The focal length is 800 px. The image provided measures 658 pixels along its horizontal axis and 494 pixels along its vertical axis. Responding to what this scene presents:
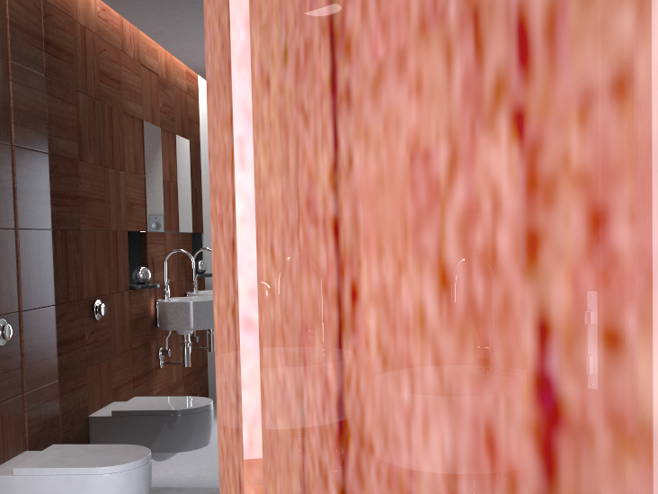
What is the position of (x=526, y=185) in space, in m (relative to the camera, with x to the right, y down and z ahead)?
(0.05, -0.02, 0.21)

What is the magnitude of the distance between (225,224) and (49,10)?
3188 mm

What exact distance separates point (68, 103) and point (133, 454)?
148 centimetres

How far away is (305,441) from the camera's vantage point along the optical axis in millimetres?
399

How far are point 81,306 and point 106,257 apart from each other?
0.23m

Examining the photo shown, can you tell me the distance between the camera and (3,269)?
2.99 meters

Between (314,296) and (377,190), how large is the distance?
0.30 ft

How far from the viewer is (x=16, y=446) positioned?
3036mm

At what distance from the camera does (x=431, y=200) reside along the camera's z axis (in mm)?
259

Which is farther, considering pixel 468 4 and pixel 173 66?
pixel 173 66

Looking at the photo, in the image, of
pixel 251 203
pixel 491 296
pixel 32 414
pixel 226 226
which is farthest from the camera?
pixel 32 414

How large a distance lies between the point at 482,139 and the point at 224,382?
38 cm

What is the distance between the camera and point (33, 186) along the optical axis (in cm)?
324

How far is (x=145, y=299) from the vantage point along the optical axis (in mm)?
3359

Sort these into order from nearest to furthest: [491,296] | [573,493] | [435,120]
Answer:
1. [573,493]
2. [491,296]
3. [435,120]

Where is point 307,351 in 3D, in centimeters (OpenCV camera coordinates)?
(-1, 5, 39)

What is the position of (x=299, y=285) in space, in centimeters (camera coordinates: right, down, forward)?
(-1, 2, 40)

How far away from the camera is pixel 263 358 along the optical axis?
47cm

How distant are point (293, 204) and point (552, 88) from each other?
0.22m

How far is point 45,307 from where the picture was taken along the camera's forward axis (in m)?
3.31

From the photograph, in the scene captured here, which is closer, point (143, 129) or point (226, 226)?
point (226, 226)

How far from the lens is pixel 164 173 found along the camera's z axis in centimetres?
334

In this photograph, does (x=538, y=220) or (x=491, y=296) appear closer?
(x=538, y=220)
